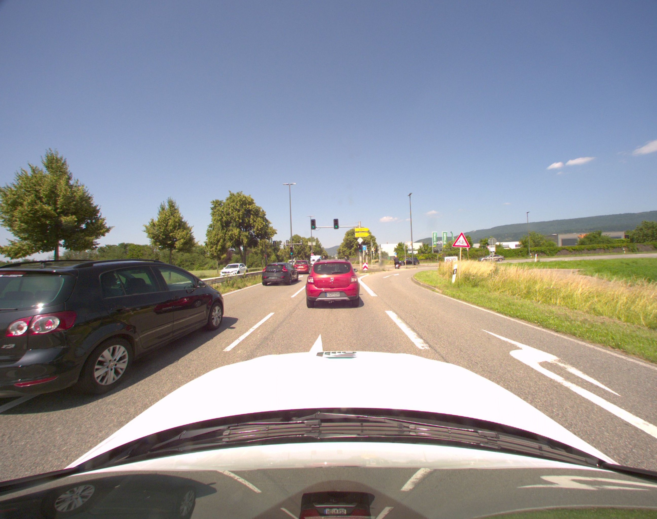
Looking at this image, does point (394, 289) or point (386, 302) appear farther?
point (394, 289)

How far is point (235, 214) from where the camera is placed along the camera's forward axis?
4937 centimetres

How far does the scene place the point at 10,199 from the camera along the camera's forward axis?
1676cm

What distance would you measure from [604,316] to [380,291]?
710 cm

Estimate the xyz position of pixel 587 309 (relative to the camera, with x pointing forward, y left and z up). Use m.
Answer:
(6.53, -6.77, -1.36)

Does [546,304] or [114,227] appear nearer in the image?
[546,304]

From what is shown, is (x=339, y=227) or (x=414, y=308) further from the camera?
(x=339, y=227)

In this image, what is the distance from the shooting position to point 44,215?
57.5 ft

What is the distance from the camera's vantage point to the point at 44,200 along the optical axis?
17.6 meters

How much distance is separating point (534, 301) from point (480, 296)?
158 centimetres

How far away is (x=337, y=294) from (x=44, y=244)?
76.3 ft

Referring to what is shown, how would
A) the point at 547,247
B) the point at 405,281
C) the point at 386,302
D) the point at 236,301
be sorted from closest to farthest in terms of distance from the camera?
the point at 386,302 < the point at 236,301 < the point at 405,281 < the point at 547,247

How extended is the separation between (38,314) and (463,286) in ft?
40.1

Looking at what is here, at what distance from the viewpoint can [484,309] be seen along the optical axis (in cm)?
712

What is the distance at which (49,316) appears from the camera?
2.43m

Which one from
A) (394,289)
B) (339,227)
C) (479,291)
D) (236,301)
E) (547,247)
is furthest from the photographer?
(547,247)

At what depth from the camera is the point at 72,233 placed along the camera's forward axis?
755 inches

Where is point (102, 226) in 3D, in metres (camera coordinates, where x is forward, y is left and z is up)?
(19.78, 18.53, 2.51)

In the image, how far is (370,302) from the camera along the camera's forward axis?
8599 millimetres

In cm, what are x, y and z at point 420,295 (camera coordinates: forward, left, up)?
(1002, -357, -151)

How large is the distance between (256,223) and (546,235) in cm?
6769

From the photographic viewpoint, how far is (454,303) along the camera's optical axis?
820 cm

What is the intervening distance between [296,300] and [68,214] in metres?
21.0
